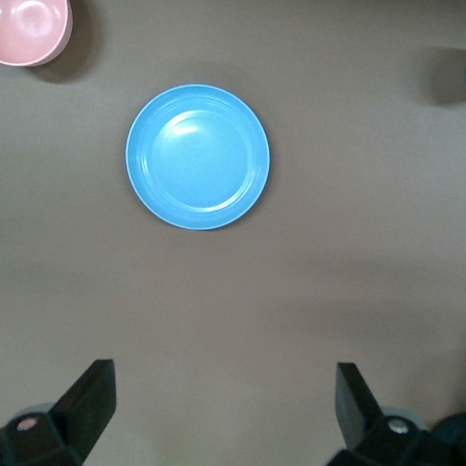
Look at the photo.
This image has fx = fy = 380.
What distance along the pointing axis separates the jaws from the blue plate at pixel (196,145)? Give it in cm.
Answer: around 39.0 cm
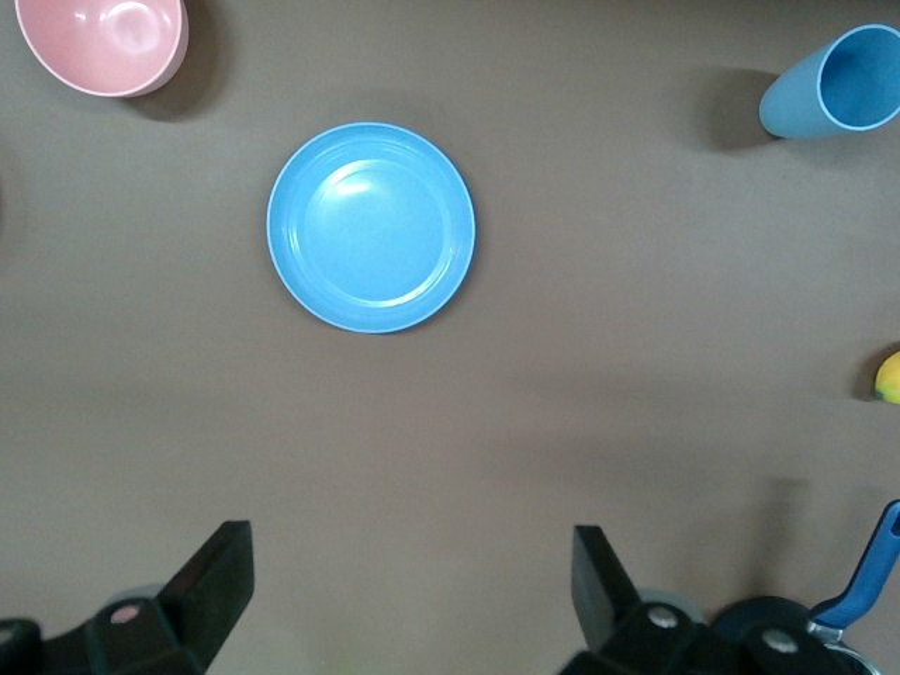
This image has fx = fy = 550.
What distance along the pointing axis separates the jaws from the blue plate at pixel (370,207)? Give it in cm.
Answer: around 39.0 cm
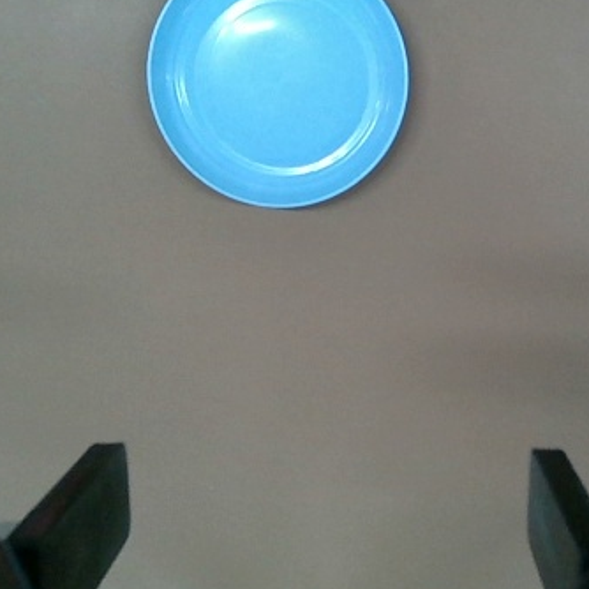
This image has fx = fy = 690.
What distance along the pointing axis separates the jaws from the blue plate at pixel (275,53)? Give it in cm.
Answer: around 39.0 cm
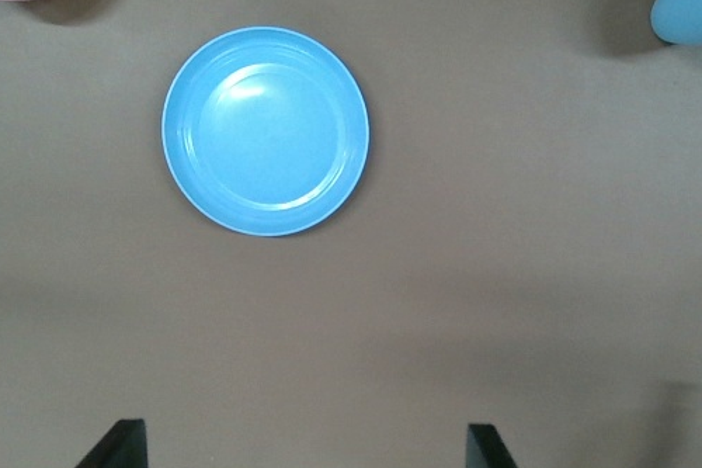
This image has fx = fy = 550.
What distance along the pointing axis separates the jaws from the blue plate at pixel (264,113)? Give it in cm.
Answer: around 39.2 cm
